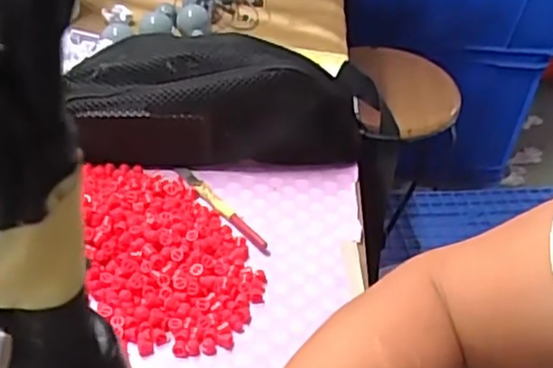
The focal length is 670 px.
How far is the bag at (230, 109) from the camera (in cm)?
57.5
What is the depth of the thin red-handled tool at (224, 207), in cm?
54.4
